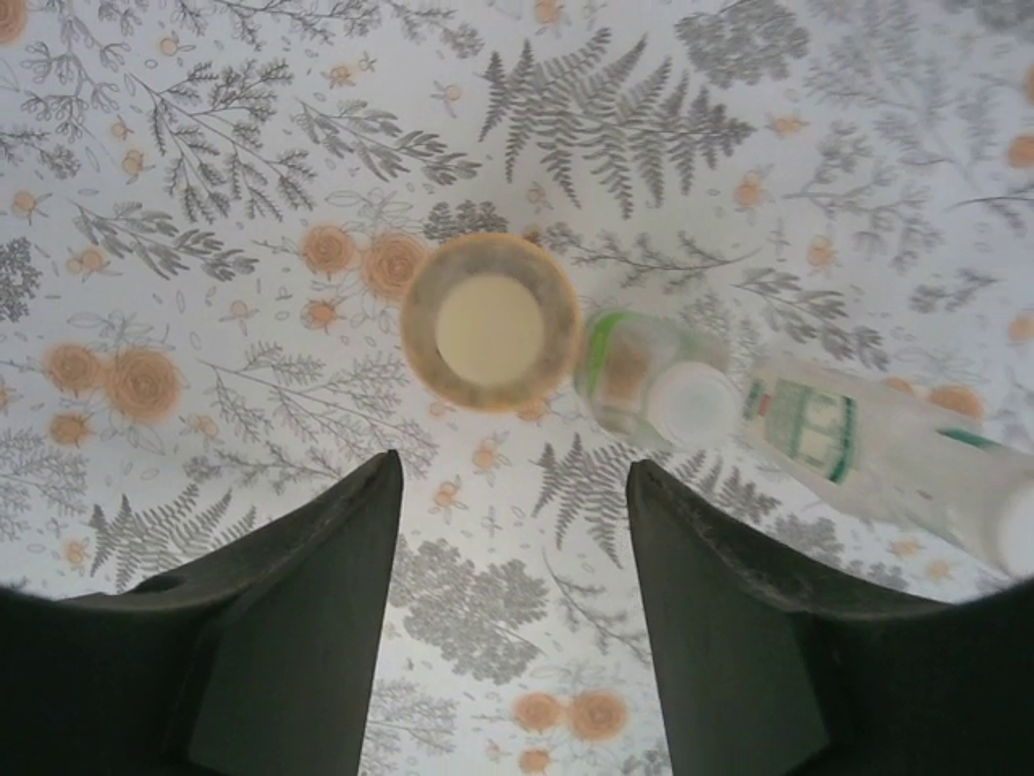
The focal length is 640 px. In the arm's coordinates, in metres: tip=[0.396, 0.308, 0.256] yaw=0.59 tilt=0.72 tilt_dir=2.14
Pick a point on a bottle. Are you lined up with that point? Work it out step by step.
Bottle: pixel (881, 453)
Where the gripper would land, going straight down: (512, 358)
Error right in the picture: about 0.151 m
Error up in the picture: about -0.024 m
Picture right, in the arm's axes = (cos(yaw), sin(yaw)) = (cos(0.59), sin(0.59)) = (0.831, 0.556)
Picture up, in the arm's axes = (-sin(yaw), cos(yaw)) = (-0.556, 0.831)
Move = error right * picture right + error up * picture up = 0.151 * (0.831, 0.556) + (-0.024) * (-0.556, 0.831) = (0.139, 0.064) m
New position = tip + move = (0.396, 0.308) + (0.139, 0.064) = (0.535, 0.372) m
Distance to move = sqrt(0.139^2 + 0.064^2) = 0.153 m
Lined up (within 0.02 m)? 0.153 >= 0.02, so no
